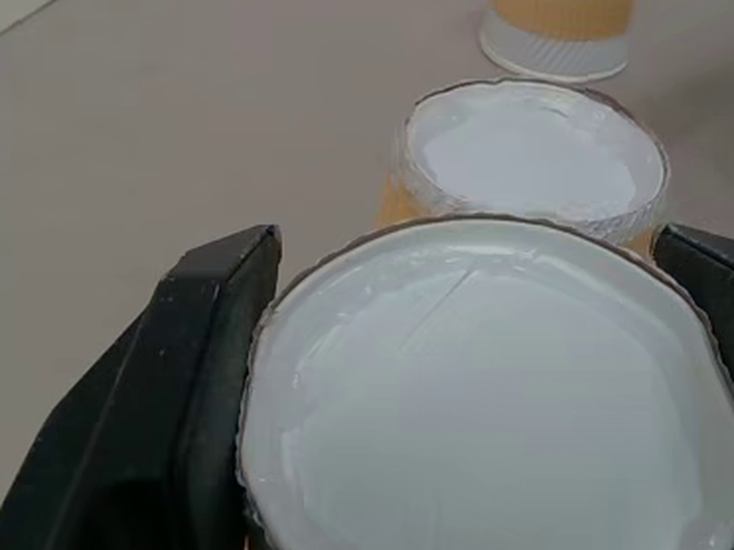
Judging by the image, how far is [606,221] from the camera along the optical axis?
132 mm

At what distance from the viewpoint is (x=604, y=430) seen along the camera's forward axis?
0.07 metres

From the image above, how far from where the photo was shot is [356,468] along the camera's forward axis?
0.07 m

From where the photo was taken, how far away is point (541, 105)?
0.16m

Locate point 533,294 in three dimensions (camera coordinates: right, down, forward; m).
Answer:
(0.017, 0.002, 0.082)

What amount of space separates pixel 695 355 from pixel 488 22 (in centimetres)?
30.3

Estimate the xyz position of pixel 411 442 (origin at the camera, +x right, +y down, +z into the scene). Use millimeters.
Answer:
(4, 15, 71)

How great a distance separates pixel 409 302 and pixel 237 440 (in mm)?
22

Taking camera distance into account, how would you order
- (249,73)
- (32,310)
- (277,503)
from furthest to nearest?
(249,73) > (32,310) > (277,503)

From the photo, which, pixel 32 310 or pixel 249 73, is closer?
pixel 32 310

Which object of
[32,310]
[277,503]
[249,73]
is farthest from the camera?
[249,73]

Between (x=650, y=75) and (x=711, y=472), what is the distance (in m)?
0.32

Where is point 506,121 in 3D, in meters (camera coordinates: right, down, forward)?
(0.028, -0.031, 0.155)

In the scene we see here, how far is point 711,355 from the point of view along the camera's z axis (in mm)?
74

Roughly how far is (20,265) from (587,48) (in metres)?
0.24

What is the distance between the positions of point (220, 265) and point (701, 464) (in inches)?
1.99

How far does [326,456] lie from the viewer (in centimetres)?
7.1

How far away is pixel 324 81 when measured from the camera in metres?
0.32

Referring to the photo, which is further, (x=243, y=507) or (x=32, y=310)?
(x=32, y=310)

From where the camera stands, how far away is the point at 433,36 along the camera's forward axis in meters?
0.36

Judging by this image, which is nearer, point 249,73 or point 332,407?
point 332,407

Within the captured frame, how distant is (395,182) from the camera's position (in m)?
0.15
